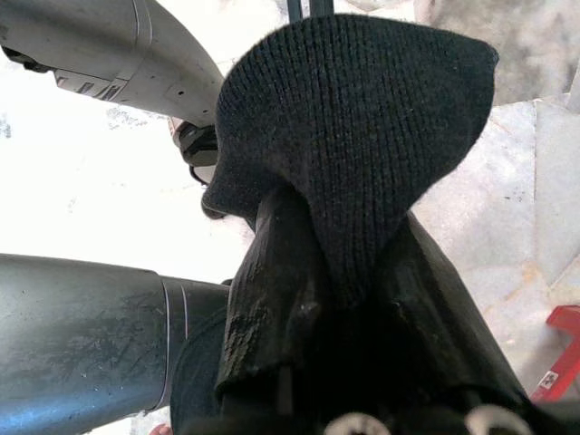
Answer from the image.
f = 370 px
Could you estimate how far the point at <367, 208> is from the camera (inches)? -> Its depth is about 2.3 in.
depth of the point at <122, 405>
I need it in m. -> Roughly 0.177 m.
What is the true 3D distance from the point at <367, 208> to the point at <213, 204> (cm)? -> I get 8.8 cm.
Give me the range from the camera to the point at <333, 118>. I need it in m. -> Depth: 0.060 m.
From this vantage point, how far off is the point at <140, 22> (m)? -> I'd say 0.267 m.
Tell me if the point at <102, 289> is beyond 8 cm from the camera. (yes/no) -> Yes
